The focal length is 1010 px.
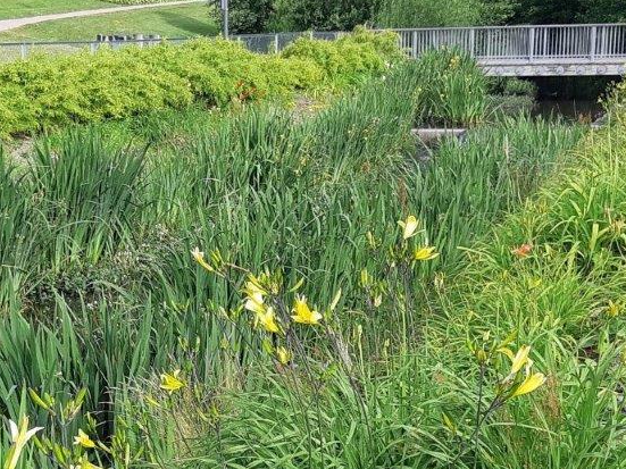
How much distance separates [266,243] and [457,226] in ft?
3.49

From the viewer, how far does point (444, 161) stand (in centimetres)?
684

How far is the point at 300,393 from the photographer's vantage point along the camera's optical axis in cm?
302

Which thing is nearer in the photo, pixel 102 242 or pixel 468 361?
pixel 468 361

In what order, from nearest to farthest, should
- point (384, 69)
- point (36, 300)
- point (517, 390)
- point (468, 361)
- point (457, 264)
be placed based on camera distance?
point (517, 390) < point (468, 361) < point (457, 264) < point (36, 300) < point (384, 69)

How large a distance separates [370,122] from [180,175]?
3261 millimetres

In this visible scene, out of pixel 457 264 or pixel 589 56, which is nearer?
pixel 457 264

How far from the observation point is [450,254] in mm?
5227

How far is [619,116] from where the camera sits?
31.7ft

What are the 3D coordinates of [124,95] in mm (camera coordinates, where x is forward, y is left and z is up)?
(12743, 2401, 1766)

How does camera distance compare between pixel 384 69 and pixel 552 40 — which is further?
pixel 552 40

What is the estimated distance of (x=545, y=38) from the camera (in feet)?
87.8

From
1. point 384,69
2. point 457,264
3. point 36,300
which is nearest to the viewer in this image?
point 457,264

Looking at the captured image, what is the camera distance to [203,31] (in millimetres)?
48121

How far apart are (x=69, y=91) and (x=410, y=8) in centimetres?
2138

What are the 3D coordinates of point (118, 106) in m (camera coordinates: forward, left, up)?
(12.58, 2.44, 1.62)

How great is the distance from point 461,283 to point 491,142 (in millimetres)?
2610

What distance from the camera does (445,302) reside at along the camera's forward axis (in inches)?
187

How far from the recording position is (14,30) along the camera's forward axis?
41.9m

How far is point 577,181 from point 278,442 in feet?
12.4

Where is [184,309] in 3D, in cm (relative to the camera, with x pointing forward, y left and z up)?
(430, 55, -32)

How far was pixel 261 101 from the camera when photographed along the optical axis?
11.9 m

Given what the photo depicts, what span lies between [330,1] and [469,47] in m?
11.7
